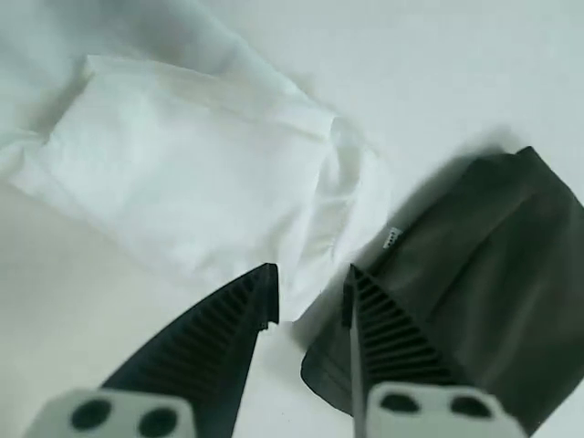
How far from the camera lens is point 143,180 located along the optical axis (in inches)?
7.70

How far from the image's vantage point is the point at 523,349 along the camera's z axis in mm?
236

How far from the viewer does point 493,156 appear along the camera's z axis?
219 millimetres

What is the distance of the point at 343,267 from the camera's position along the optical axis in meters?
0.225

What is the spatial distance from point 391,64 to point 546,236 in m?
0.121

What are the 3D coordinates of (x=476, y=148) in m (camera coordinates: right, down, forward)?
(0.096, -0.039, 0.225)

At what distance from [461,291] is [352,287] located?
0.406ft

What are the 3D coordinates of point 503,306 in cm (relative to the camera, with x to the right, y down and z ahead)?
(11.0, 4.7, 22.3)

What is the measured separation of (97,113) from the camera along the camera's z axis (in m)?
0.186

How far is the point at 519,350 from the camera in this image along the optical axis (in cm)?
23.6

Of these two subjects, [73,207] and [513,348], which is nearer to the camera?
[73,207]

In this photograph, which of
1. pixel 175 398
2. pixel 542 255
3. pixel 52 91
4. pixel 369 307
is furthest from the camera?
pixel 542 255

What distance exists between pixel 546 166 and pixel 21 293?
26.6 centimetres

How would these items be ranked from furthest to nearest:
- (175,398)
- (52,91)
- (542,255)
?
(542,255) > (52,91) > (175,398)

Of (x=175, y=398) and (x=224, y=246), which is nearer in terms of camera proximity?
(x=175, y=398)

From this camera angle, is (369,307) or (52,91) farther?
(52,91)

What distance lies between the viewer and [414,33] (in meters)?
0.205

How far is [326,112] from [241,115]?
0.042 m

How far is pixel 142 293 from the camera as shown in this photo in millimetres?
207

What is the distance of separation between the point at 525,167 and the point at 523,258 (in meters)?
0.048

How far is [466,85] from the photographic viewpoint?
21.6 cm

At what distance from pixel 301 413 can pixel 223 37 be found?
206mm

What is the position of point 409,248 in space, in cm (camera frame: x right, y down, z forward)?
(5.7, 1.5, 21.4)
